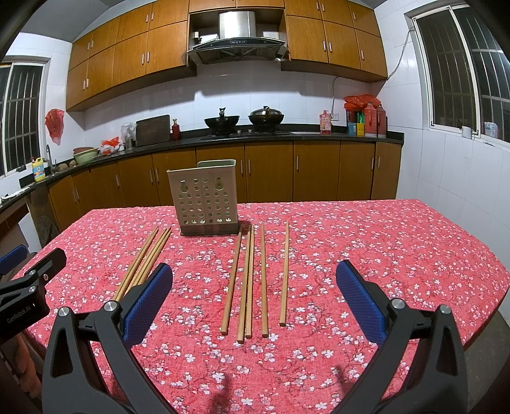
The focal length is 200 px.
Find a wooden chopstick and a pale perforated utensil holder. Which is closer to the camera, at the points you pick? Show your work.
Wooden chopstick: at (223, 329), depth ≈ 19.7 cm
Pale perforated utensil holder: at (204, 194), depth ≈ 37.3 cm
Depths: 19.7 < 37.3
Answer: wooden chopstick
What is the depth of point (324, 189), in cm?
162.5
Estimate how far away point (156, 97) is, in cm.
171.9
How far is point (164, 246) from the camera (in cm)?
36.8
